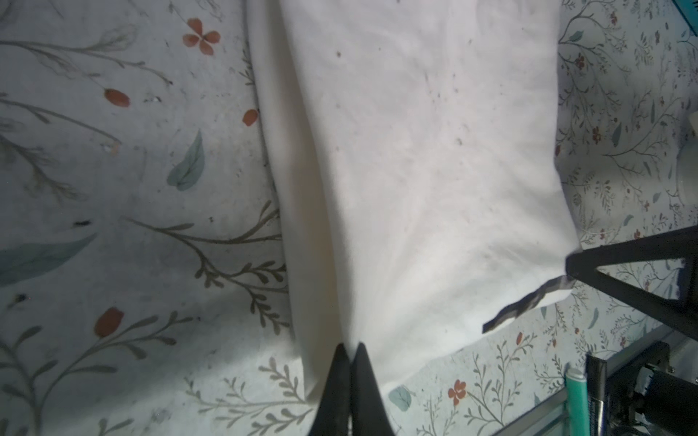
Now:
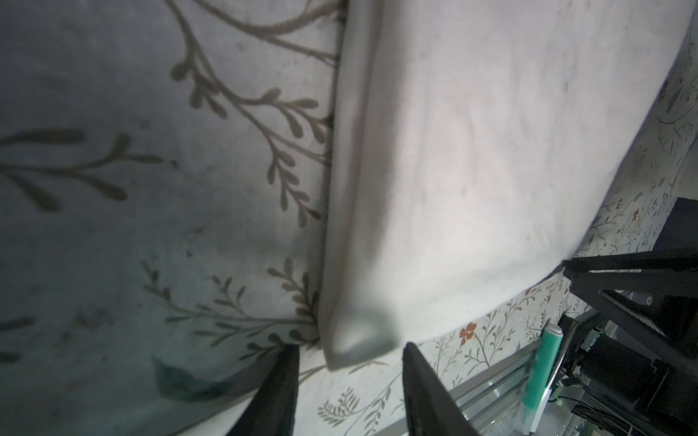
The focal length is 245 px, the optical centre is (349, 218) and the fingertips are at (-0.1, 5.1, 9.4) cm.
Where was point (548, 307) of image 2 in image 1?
[558, 351]
